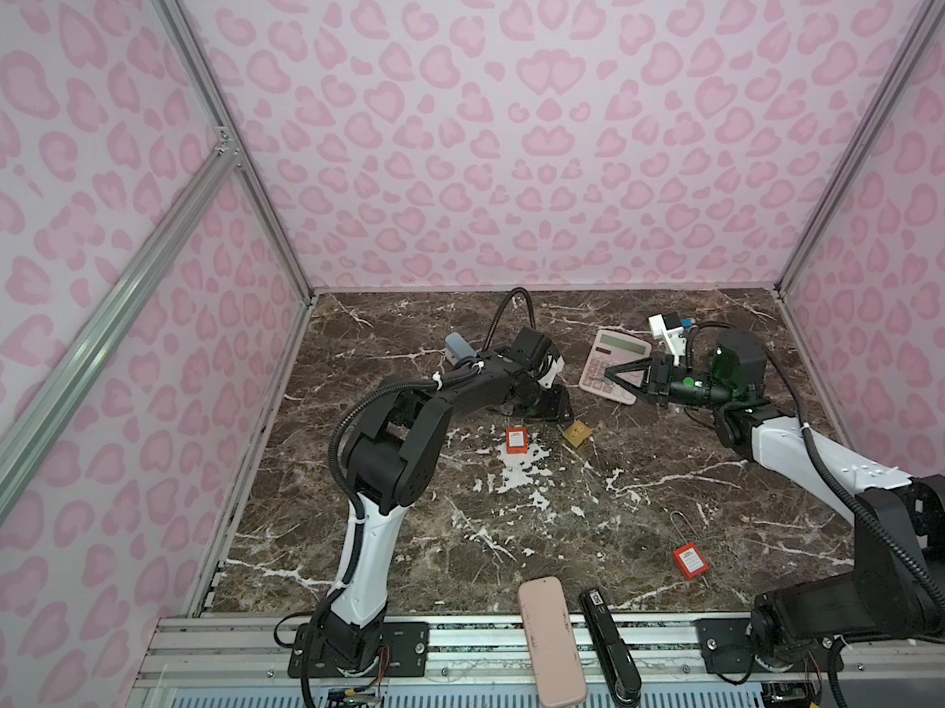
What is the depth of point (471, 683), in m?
0.72
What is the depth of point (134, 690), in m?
0.72
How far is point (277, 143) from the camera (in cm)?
97.5
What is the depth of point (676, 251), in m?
1.20
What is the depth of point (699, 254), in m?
1.20
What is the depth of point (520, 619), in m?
0.77
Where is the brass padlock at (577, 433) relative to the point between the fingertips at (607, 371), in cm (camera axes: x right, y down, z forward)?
-2.9, 13.2, 16.5
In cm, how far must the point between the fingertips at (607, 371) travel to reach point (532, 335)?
13.6
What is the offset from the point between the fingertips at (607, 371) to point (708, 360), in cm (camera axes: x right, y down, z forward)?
13.7, -2.1, -6.3
